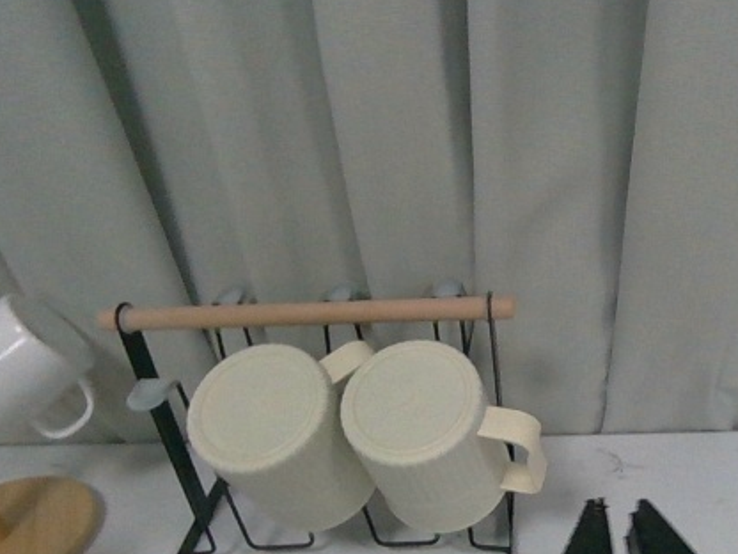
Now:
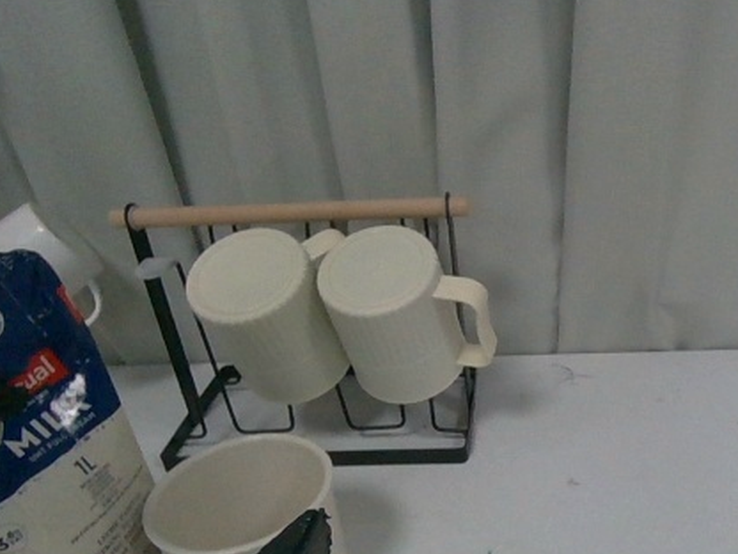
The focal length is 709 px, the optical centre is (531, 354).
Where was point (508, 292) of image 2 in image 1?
[551, 376]
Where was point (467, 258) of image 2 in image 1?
[507, 347]
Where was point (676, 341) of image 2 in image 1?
[735, 421]
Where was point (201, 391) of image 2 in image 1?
[207, 490]
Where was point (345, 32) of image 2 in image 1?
[367, 105]
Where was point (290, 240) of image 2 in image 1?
[307, 361]
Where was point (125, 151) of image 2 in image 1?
[115, 234]
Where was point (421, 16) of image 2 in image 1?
[458, 86]
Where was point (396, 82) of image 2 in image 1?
[428, 159]
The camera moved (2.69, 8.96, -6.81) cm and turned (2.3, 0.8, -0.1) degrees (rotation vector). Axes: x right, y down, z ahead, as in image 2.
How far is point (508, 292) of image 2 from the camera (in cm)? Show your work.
In image 1: (551, 376)
Lens distortion: small
Corrected for the turn = (551, 376) rotated by (-2.3, -0.8, 0.1) degrees = (541, 405)
Parallax in y = 405 - 292 = 113 px
Pixels from centre = 405 - 354 = 51 px
Depth = (focal length * move down - pixels from centre * move ahead) / parallax = (709 * 8.96 - 51 * (-6.81)) / 113 = (6352.64 - (-347.31)) / 113 = 6699.95 / 113 = 59.3 cm
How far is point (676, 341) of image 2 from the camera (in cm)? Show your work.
In image 1: (735, 421)
Lens distortion: small
Corrected for the turn = (735, 421) rotated by (-2.3, -0.8, 0.1) degrees = (725, 450)
Parallax in y = 450 - 341 = 109 px
Pixels from centre = 450 - 354 = 96 px
Depth = (focal length * move down - pixels from centre * move ahead) / parallax = (709 * 8.96 - 96 * (-6.81)) / 109 = (6352.64 - (-653.76)) / 109 = 7006.4 / 109 = 64.3 cm
